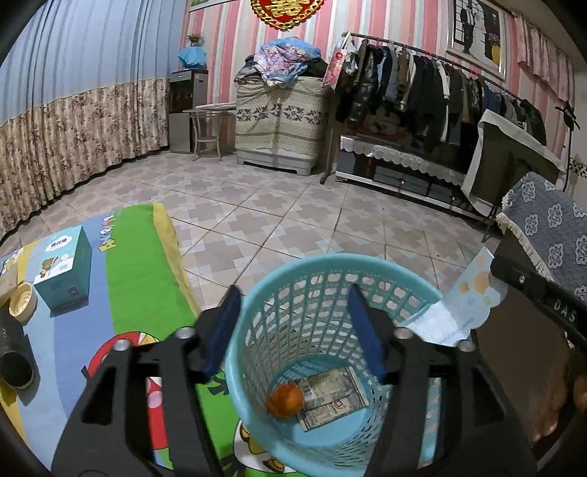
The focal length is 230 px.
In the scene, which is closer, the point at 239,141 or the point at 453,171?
the point at 453,171

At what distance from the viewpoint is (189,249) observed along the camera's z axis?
3.331 feet

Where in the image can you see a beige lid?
[21, 305]

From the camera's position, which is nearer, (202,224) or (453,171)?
(202,224)

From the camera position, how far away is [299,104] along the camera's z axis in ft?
5.399

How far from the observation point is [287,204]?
1.496 metres

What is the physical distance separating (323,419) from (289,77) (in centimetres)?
195.3

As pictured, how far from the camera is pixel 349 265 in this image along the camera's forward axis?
0.275m

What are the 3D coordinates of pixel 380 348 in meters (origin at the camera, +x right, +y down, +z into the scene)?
(0.031, 0.041, 0.069)

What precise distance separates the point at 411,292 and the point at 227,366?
0.232 metres

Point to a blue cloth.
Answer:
(542, 227)

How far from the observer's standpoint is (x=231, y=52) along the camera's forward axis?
6.266ft

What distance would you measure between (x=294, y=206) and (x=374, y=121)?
1.272m

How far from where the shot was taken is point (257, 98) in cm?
170.5

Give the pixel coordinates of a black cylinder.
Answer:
[13, 356]

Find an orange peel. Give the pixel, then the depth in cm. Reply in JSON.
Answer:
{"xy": [285, 398], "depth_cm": 27.7}

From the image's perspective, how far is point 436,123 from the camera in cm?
130.2

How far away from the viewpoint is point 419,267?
1075 millimetres

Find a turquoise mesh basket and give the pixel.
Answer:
(329, 262)

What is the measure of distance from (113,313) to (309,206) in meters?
1.388

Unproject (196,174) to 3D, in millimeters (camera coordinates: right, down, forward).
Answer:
(-852, -526, 1835)

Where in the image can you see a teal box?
(61, 267)

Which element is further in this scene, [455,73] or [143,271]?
[455,73]
